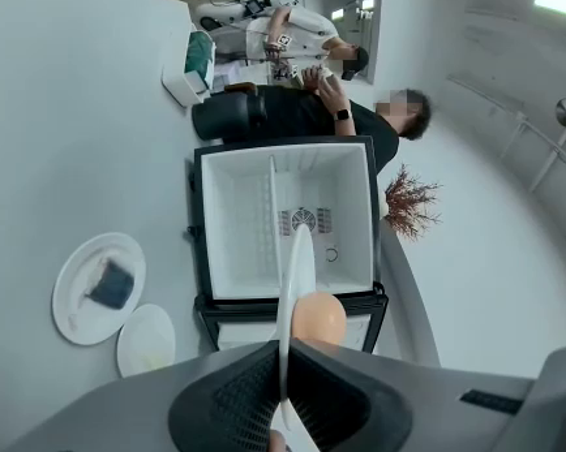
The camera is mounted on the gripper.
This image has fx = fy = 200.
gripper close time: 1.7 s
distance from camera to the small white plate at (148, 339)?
around 26.4 cm

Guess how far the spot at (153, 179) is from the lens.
around 35.5 cm

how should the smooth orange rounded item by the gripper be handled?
Gently, with a light grip.

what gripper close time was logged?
The logged gripper close time is 1.7 s.

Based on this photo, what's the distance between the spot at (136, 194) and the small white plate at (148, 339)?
around 25.5 cm

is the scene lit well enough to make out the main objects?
Yes, the room is bright enough to see the main objects clearly.

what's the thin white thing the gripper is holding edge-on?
It looks like a white plate.

